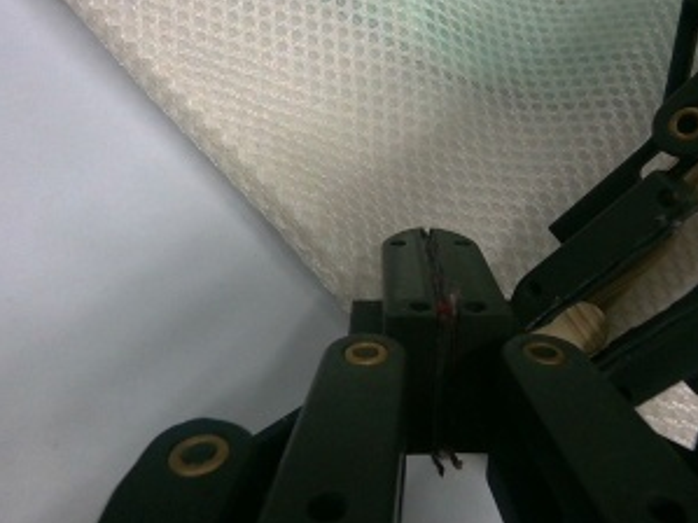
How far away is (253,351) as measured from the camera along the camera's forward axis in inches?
4.38

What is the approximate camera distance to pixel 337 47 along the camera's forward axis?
0.454 feet

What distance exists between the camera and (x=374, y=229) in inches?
4.82

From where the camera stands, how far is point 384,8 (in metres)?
0.14

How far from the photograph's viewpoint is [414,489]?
0.335ft

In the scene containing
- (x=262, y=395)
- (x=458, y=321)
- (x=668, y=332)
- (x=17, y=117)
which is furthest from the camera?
(x=17, y=117)

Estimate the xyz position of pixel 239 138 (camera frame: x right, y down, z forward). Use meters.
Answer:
(-0.027, -0.030, 0.127)

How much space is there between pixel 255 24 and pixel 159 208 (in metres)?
0.06

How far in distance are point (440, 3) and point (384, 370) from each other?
0.13 metres

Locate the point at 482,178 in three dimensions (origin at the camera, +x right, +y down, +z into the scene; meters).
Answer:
(0.035, -0.022, 0.132)

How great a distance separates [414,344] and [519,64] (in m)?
0.11

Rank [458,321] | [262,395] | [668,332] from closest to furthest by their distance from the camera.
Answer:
1. [458,321]
2. [668,332]
3. [262,395]

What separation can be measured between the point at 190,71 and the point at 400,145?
0.189ft

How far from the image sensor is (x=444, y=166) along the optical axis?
0.13 m

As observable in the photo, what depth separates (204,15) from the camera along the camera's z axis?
137 mm

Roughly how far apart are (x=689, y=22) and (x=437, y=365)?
7.9 centimetres

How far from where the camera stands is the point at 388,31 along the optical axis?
0.14 m

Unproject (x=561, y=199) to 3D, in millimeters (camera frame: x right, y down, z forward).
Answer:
(55, -16, 128)

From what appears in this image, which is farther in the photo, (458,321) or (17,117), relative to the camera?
(17,117)

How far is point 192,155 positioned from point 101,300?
4.1 centimetres

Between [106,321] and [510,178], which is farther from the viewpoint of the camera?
[510,178]

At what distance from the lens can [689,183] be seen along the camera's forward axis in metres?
0.08

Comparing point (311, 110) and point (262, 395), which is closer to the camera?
point (262, 395)
